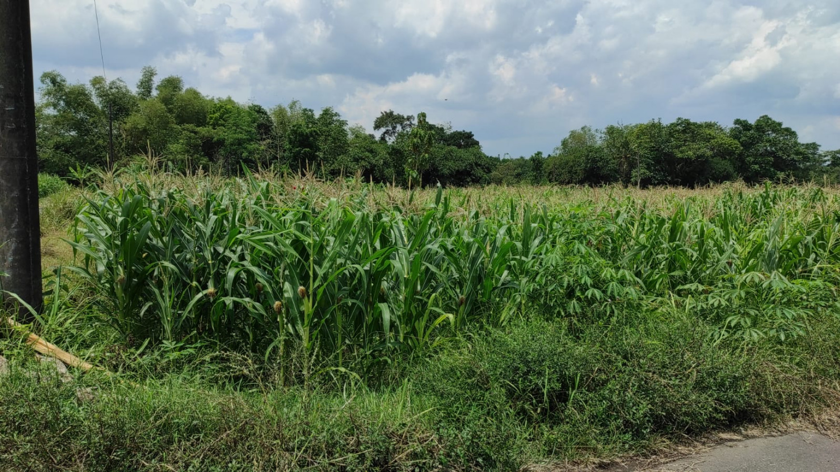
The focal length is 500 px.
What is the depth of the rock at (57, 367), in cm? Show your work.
Edges: (37, 353), (71, 381)
Physical span ≈ 27.3 cm
Span in the image = sqrt((71 - 37)^2 + (381 - 353)^2) = 44 px
Depth = focal length * physical span / span in the image = 500 * 27.3 / 44 = 310.2 cm
